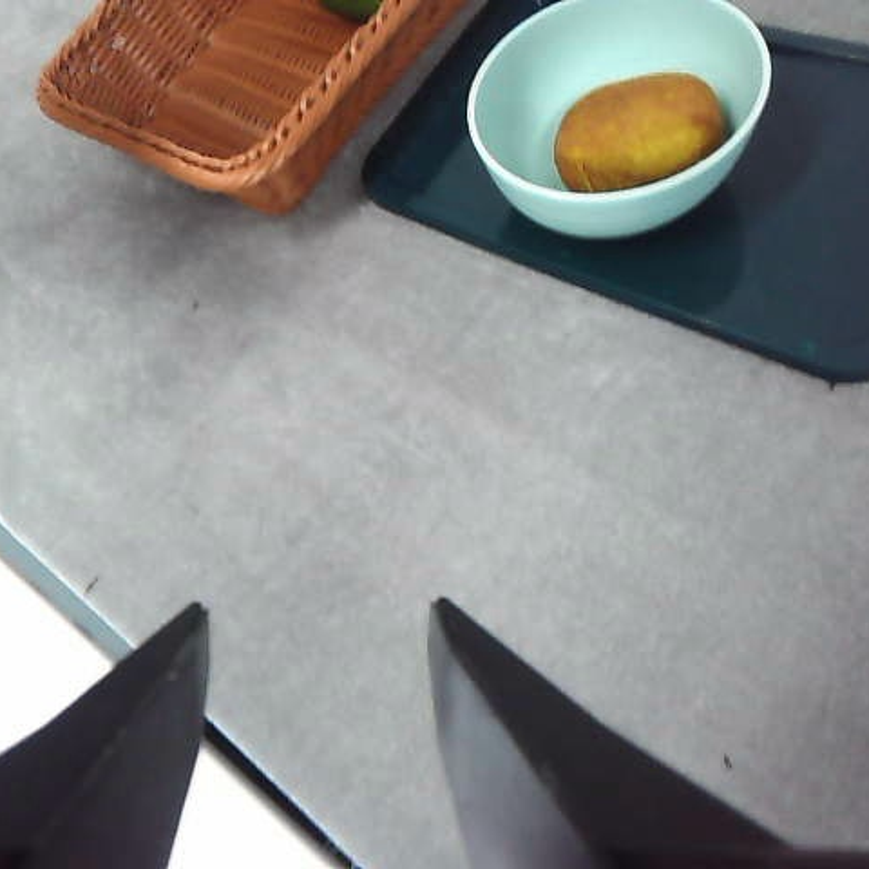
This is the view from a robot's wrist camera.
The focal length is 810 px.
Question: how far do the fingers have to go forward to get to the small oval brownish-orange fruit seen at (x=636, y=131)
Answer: The small oval brownish-orange fruit seen at (x=636, y=131) is 26.3 cm ahead.

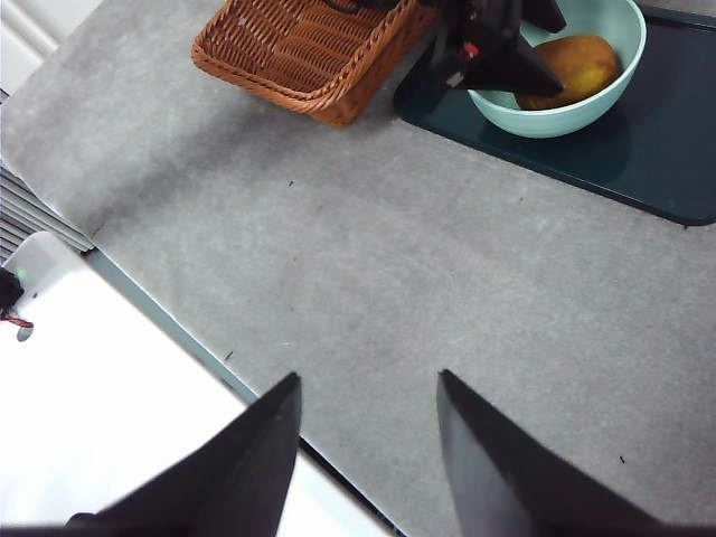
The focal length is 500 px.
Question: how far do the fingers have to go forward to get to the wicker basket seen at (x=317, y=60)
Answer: The wicker basket seen at (x=317, y=60) is 42.8 cm ahead.

